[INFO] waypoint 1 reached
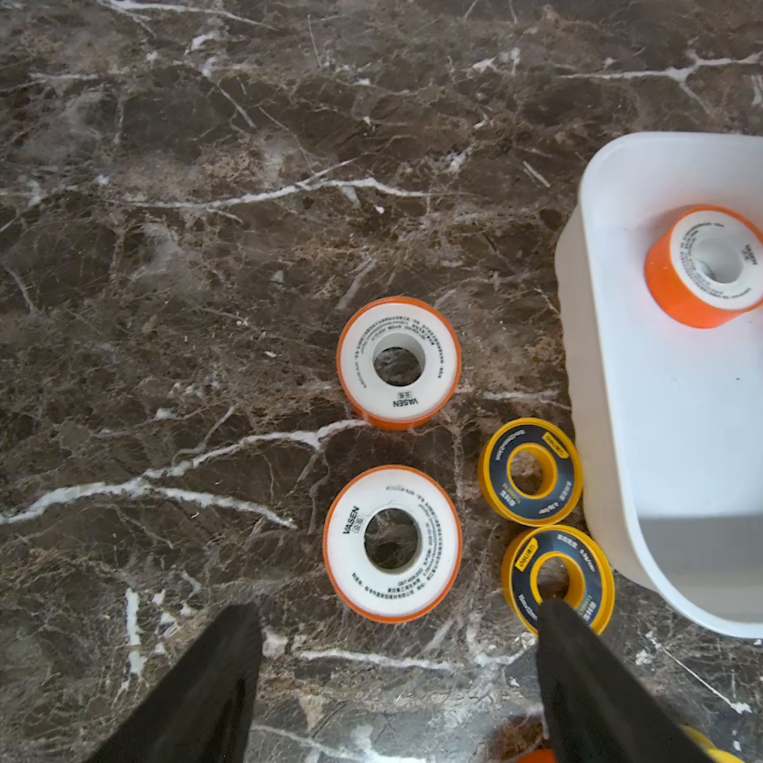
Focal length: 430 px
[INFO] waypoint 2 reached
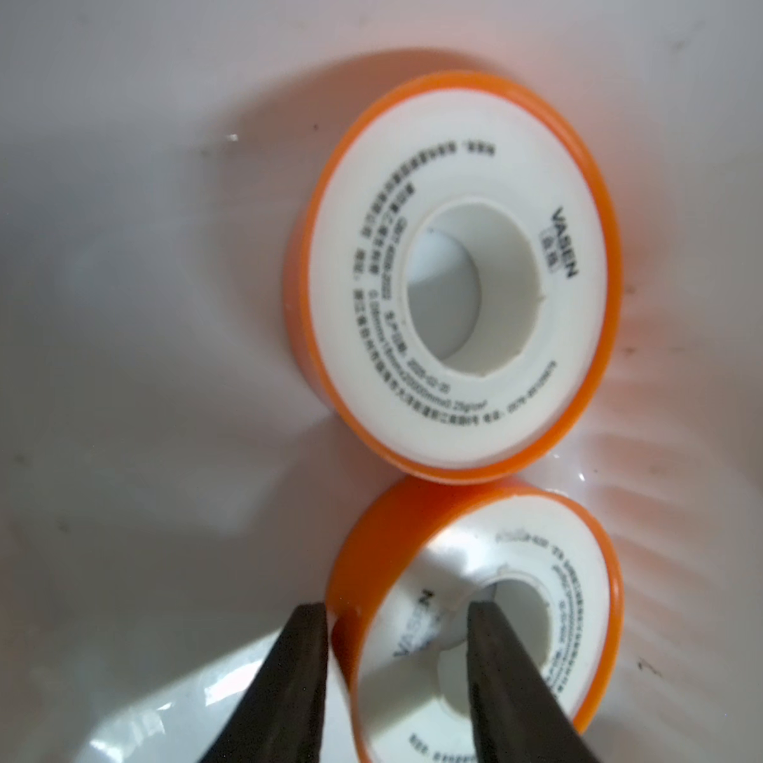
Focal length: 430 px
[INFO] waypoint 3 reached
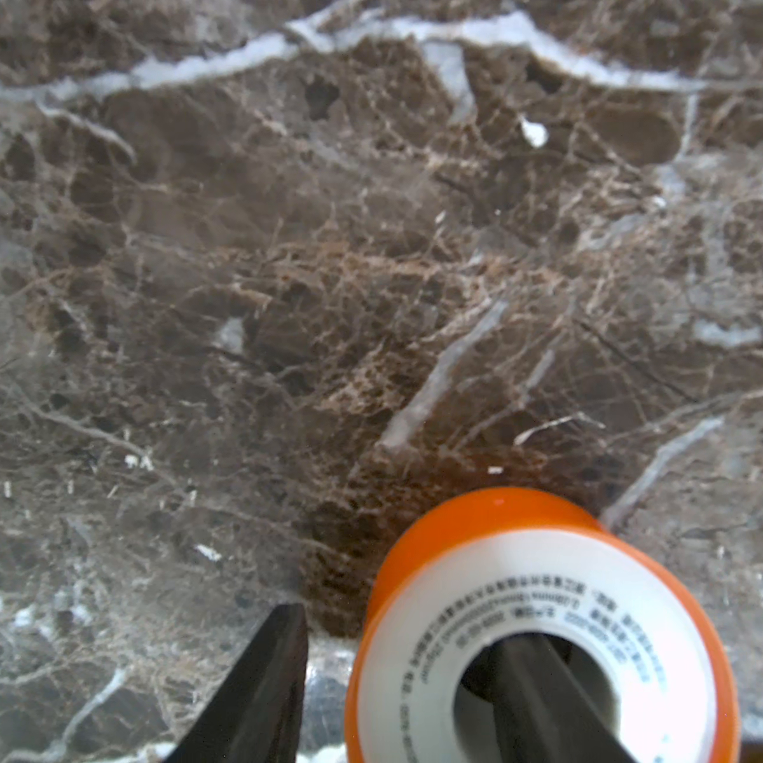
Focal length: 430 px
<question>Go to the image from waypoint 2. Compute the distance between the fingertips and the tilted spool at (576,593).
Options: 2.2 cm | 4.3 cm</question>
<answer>4.3 cm</answer>
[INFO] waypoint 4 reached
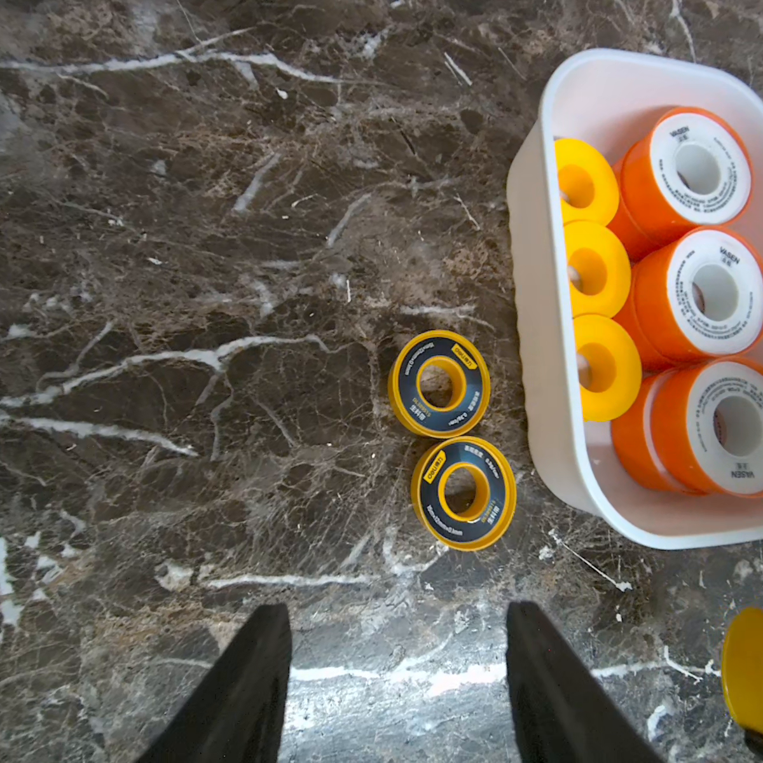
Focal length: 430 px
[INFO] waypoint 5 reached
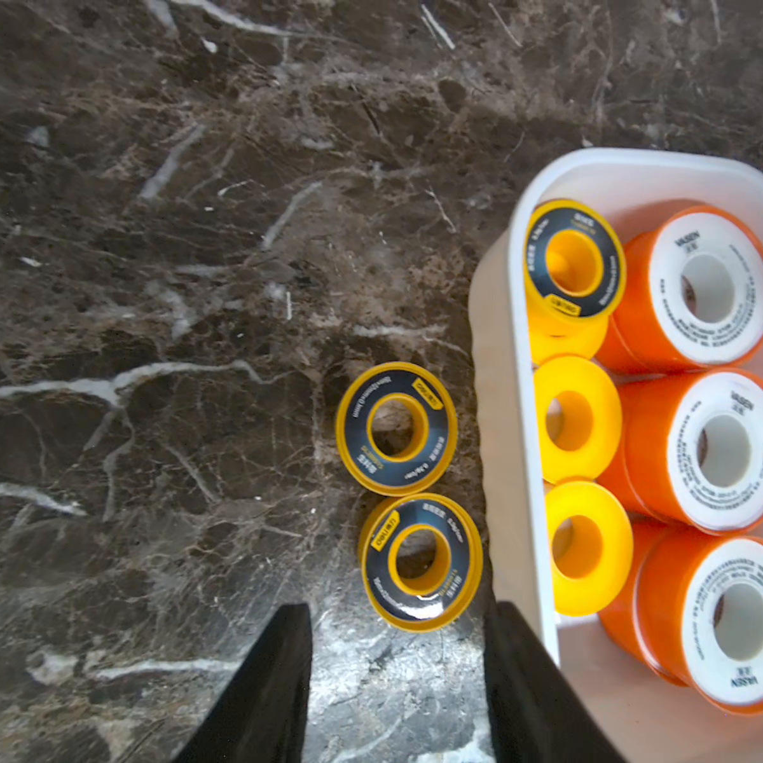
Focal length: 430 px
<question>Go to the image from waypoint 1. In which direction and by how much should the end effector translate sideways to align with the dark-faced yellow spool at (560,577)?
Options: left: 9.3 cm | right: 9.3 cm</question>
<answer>right: 9.3 cm</answer>
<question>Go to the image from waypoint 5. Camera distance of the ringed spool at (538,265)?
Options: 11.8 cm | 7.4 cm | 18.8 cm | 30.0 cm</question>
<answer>18.8 cm</answer>
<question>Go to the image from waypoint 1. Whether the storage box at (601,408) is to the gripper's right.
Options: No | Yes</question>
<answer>Yes</answer>
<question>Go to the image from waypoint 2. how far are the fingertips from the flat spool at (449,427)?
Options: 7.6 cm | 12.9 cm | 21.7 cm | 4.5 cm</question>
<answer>4.5 cm</answer>
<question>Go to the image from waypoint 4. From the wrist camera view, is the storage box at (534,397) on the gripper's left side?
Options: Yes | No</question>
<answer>No</answer>
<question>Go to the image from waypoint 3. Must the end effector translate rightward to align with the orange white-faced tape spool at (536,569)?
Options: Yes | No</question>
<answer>Yes</answer>
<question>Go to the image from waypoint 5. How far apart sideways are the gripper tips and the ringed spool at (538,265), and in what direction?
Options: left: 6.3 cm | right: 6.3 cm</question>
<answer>right: 6.3 cm</answer>
